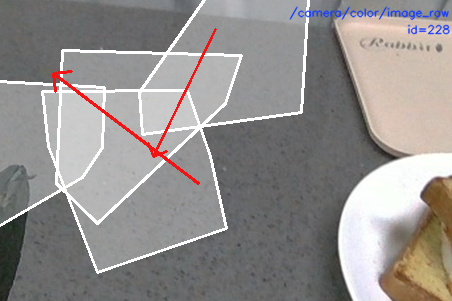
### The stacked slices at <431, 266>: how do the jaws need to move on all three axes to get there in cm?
right: 13.7, down: 19.0, forward: 14.6

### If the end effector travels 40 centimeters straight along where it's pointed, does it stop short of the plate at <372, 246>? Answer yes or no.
no

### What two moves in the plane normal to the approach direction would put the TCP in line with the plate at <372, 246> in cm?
right: 10.9, down: 19.8

